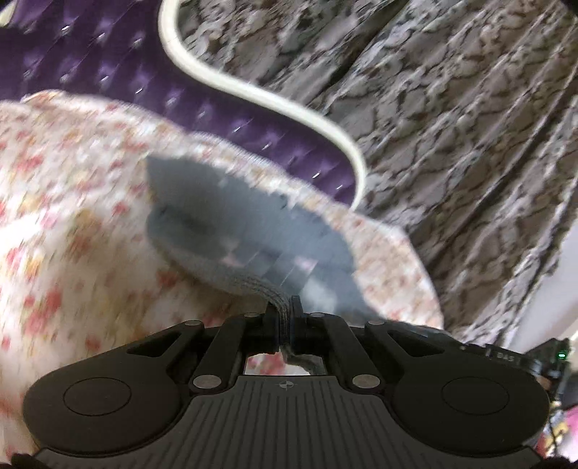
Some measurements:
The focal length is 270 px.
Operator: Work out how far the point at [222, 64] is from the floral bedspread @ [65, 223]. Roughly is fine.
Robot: 23 inches
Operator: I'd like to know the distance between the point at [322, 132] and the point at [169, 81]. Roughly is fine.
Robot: 17 inches
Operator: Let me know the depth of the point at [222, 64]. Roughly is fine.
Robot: 23 inches
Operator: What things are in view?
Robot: A bed, headboard, floral bedding, grey cloth and black gripper.
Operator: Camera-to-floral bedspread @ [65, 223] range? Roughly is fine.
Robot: 9 inches
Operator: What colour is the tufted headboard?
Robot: The headboard is dark purple.
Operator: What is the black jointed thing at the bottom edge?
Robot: A robot gripper.
